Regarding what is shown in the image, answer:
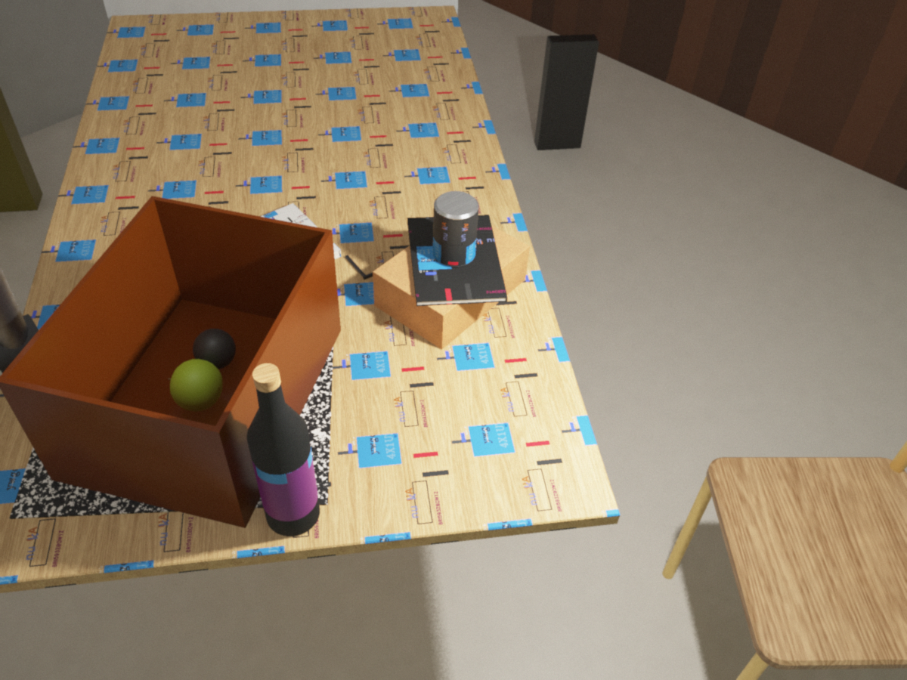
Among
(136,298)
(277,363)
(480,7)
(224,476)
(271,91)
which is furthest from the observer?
(480,7)

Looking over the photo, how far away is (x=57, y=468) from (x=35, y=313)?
38.4cm

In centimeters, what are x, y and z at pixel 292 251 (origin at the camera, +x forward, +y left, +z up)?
(130.1, 25.5, 14.0)

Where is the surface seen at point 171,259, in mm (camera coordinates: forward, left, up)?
(1385, 474, 135)

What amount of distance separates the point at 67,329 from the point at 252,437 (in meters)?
0.345

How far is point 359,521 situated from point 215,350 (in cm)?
36.6

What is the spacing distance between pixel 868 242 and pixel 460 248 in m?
2.195

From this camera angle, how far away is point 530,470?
4.059 ft

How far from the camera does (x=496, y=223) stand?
1641 mm

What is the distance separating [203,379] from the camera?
4.053ft

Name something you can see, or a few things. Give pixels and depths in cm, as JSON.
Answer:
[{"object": "bottle", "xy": [282, 459], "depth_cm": 101.2}, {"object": "hex key", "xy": [358, 269], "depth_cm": 152.2}]

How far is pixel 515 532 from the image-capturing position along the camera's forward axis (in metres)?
1.183

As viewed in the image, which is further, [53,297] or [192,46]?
[192,46]

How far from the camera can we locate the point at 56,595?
1946mm

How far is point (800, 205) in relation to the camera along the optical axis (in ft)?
10.208

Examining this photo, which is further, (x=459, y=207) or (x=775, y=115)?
(x=775, y=115)

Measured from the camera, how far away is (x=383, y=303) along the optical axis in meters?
1.441

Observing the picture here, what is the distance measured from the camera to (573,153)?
329.6 cm
